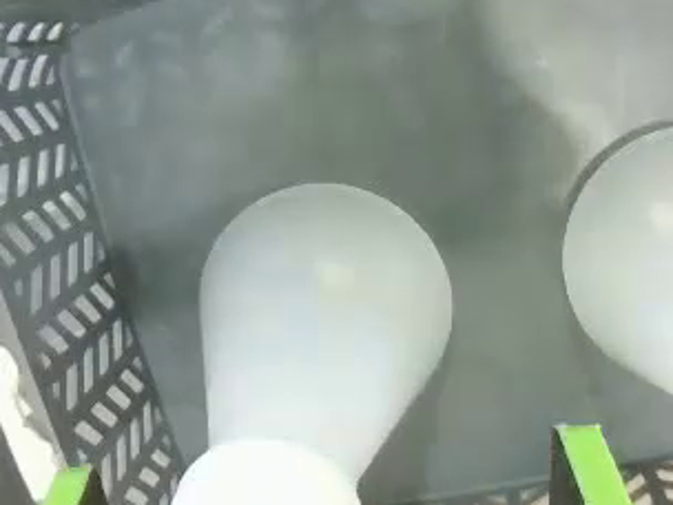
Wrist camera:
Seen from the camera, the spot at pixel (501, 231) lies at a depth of 0.26 m.
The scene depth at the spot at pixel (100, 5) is 0.23 m.
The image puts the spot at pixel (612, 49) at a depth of 0.24 m.
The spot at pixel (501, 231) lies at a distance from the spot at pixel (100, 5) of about 0.15 m.
